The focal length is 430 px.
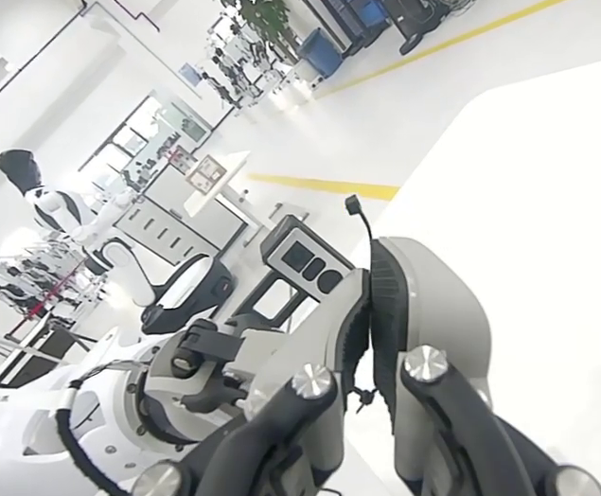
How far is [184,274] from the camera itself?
10.167 ft

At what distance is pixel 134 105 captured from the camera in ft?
21.614

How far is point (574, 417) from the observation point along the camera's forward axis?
27.9 centimetres

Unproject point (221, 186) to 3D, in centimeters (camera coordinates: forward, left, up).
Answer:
(275.3, 45.5, 37.6)

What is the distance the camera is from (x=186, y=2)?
20.605 feet

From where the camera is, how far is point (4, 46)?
6.492 metres

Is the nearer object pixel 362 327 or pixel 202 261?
pixel 362 327

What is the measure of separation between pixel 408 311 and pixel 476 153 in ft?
1.941

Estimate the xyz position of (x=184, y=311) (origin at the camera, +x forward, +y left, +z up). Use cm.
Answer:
(291.4, 72.7, -42.9)

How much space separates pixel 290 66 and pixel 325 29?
782 mm

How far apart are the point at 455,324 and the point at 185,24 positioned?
7.180m

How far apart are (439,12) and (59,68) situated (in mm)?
5320

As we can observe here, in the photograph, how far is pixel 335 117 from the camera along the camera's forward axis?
4107mm

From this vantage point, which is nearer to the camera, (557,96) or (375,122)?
(557,96)

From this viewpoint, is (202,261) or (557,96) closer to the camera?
(557,96)

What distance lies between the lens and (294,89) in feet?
18.781

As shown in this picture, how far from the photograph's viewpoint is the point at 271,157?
4.850m
